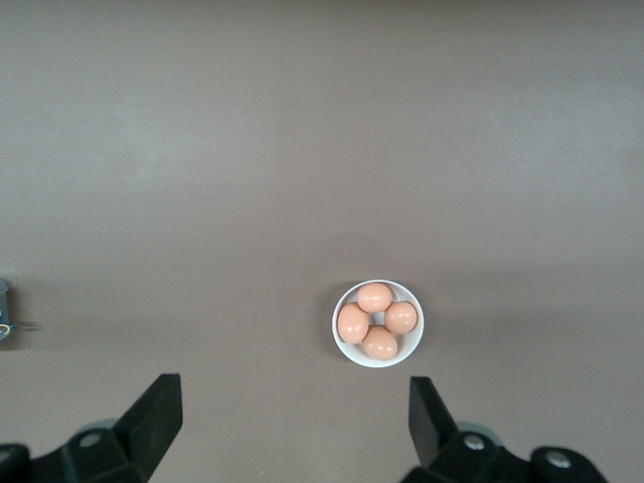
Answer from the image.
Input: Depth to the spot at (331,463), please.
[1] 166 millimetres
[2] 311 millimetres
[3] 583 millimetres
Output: [3] 583 millimetres
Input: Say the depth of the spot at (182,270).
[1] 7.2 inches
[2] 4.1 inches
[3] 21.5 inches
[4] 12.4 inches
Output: [3] 21.5 inches
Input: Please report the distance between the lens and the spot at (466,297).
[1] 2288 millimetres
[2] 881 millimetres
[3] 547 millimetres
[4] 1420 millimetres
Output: [3] 547 millimetres
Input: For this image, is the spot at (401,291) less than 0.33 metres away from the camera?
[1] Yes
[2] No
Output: [2] No
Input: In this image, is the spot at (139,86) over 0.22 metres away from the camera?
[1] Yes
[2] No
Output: [1] Yes
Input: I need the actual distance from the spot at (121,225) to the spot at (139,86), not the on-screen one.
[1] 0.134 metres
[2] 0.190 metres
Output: [2] 0.190 metres
